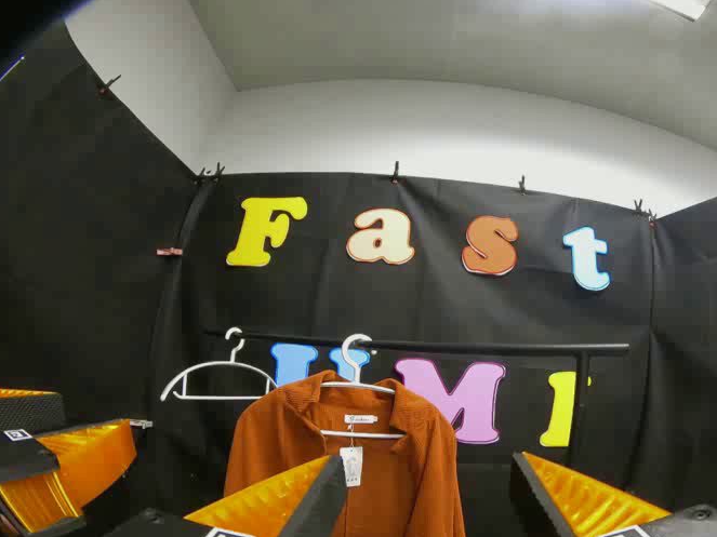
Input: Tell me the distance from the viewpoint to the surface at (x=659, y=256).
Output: 100.9 centimeters
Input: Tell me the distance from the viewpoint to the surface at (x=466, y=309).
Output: 107.6 centimeters
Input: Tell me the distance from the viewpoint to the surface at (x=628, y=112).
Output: 179.7 centimeters
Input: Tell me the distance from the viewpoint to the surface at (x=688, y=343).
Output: 74.6 centimeters
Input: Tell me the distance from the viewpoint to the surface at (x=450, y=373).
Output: 99.4 centimeters
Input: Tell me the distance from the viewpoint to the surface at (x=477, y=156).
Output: 172.9 centimeters
